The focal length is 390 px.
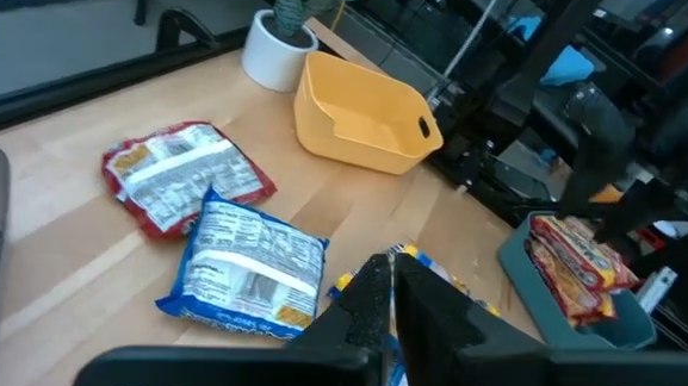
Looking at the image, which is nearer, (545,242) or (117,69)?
(117,69)

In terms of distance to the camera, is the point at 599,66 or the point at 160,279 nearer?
the point at 160,279

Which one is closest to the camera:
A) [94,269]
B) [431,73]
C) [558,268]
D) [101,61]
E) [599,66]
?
[94,269]

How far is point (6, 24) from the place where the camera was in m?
1.555

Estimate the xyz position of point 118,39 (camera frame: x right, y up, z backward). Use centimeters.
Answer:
(-104.0, 70.8, -180.7)

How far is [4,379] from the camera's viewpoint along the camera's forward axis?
0.248 metres

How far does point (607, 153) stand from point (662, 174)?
5.6cm

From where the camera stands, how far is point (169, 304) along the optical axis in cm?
30.5

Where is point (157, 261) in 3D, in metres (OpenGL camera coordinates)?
(-0.164, -0.061, -0.342)

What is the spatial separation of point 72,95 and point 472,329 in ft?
1.522

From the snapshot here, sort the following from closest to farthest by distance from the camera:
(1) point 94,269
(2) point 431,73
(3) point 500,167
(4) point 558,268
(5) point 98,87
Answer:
(1) point 94,269 < (5) point 98,87 < (4) point 558,268 < (3) point 500,167 < (2) point 431,73

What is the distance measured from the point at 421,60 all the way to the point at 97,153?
335.4 centimetres

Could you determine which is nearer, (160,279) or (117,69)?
(160,279)

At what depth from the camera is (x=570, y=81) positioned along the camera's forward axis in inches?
45.32

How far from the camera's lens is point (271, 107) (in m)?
0.559

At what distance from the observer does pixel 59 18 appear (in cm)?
171.3

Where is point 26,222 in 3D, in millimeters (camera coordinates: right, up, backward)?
(-255, -24, -313)

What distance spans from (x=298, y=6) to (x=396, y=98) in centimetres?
20.3

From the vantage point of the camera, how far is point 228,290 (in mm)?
313

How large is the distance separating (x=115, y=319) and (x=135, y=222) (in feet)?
0.304

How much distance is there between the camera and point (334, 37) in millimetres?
793

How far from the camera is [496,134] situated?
60.7cm

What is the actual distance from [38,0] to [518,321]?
7.304ft
